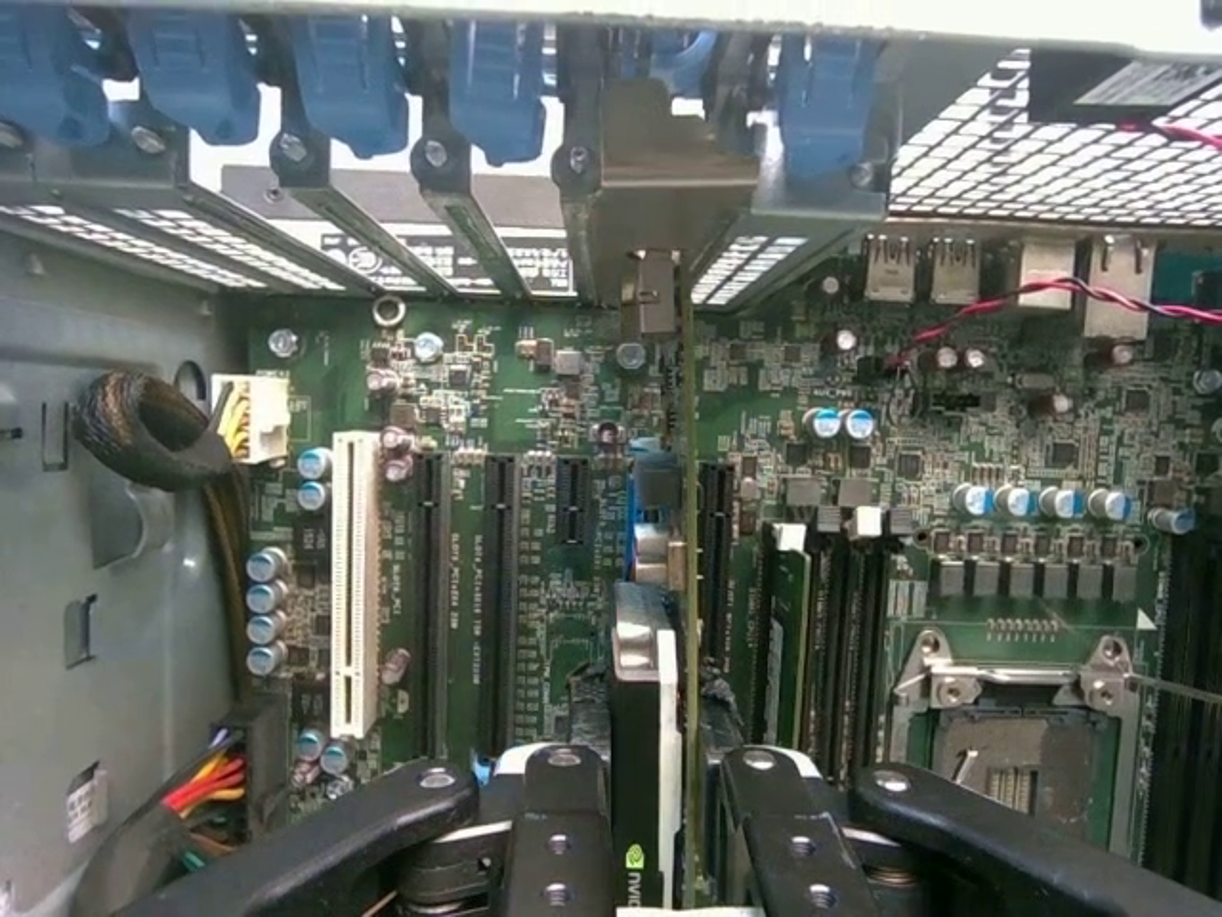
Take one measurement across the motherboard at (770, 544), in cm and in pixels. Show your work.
Actual span ≈ 27.3 cm
Edges: (252, 520), (1167, 564)
Span in the image = √((1167 - 252)² + (564 - 520)²) = 916 px
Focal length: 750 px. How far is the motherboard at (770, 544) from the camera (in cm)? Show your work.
Distance from the camera = focal length × actual span / span in the image = 750 × 27.3 / 916 = 22.4 cm
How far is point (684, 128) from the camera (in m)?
0.107
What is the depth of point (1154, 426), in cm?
22.1
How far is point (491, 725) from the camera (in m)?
0.223
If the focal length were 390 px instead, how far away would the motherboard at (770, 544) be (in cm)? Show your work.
Distance from the camera = focal length × actual span / span in the image = 390 × 27.3 / 916 = 11.6 cm
